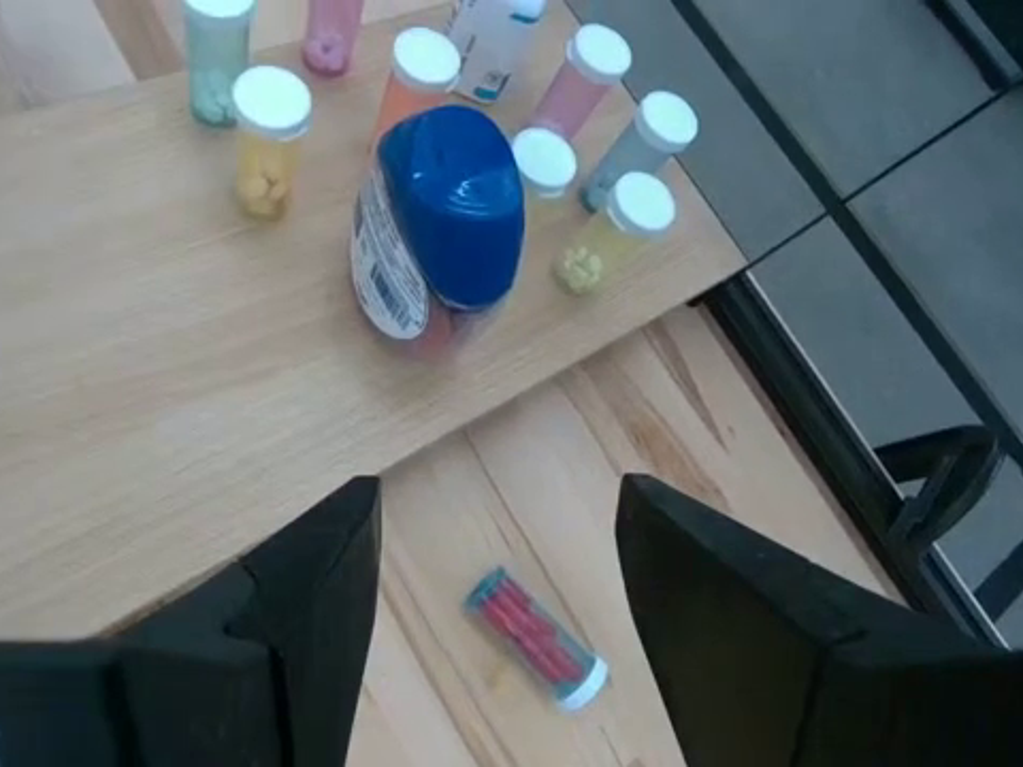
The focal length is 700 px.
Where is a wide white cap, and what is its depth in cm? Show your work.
Pixel: (269, 92)
Opposite edges: (235, 103), (312, 103)
Apparent span = 312 - 235 = 77 px
Physical span ~ 2.6 cm
Depth = focal length * physical span / apparent span = 700 * 2.6 / 77 = 23.6 cm
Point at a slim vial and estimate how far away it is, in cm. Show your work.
Pixel: (663, 131)
Opposite edges: (584, 202), (685, 101)
Apparent span = sqrt((685 - 584)**2 + (202 - 101)**2) = 143 px
Physical span ~ 6.4 cm
Depth = focal length * physical span / apparent span = 700 * 6.4 / 143 = 31.3 cm
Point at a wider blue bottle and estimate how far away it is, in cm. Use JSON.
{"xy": [440, 201], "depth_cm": 20.9}
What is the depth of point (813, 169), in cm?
172.4
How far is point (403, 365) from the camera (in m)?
0.29
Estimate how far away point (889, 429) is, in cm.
152.1
